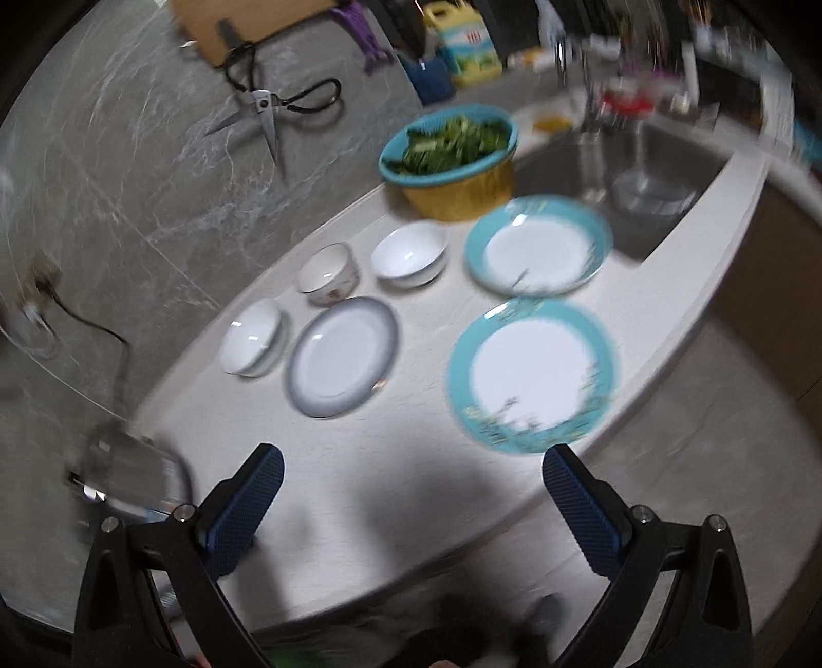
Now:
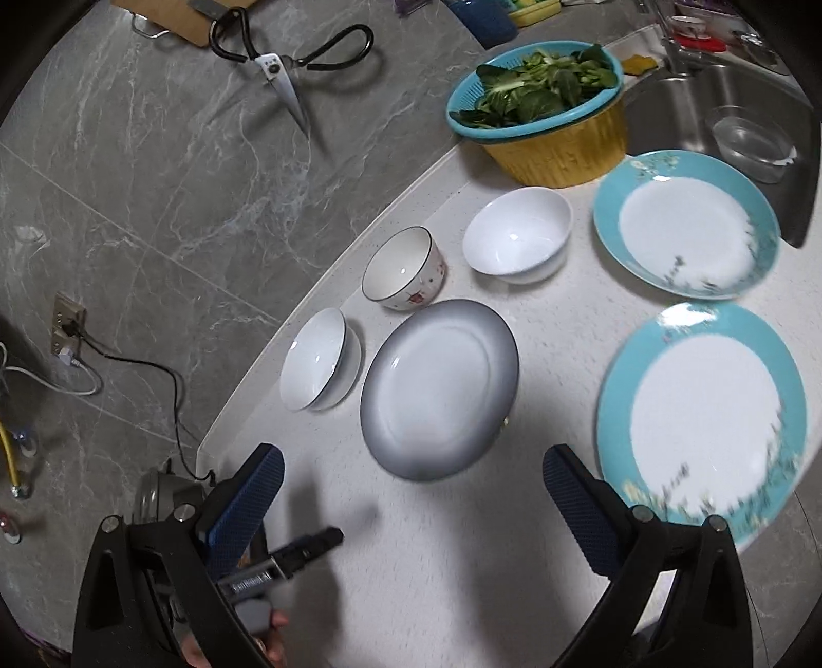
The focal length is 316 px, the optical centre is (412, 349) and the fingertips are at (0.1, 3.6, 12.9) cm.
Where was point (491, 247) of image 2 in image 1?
[390, 260]
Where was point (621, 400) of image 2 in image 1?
[465, 358]
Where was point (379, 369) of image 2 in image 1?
[300, 345]
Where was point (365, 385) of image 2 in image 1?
[289, 357]
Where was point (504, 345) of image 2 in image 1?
[390, 328]
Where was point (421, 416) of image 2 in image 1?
[328, 376]
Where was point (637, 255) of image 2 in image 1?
[494, 269]
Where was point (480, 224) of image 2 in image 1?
[385, 244]
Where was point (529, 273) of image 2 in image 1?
[412, 279]
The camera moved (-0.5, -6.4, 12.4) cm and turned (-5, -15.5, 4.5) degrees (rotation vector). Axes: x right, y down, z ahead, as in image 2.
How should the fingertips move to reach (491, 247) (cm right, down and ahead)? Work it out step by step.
Same point in image 1: (390, 260)
Lens distortion: too large to triangulate
Depth ≈ 30.5 cm
Right of the camera ≈ 8.1 cm
Down from the camera ≈ -10.4 cm
From the fingertips = (right, down, depth) - fingertips = (8.1, -10.4, 30.5) - (0.1, 3.6, 12.9) = (8.0, -14.0, 17.6) cm
Is that point where the fingertips would close? no
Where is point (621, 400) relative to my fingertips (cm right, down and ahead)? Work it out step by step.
Same point in image 1: (465, 358)
Lens distortion: too large to triangulate
Depth ≈ 19.1 cm
Right of the camera ≈ 15.2 cm
Down from the camera ≈ 3.7 cm
From the fingertips = (right, down, depth) - fingertips = (15.2, 3.7, 19.1) - (0.1, 3.6, 12.9) = (15.1, 0.1, 6.2) cm
Is that point where the fingertips would close? no
